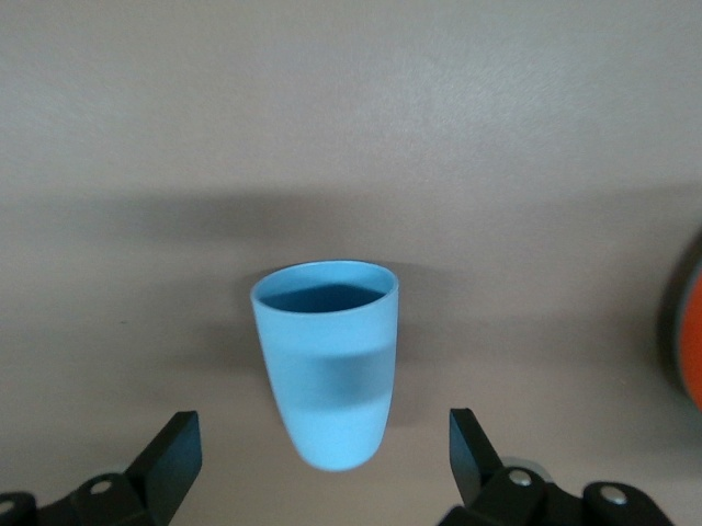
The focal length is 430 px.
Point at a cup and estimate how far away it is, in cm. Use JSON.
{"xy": [335, 393], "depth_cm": 22.2}
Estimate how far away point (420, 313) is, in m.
0.27
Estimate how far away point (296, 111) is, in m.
0.24
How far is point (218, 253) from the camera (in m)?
0.27
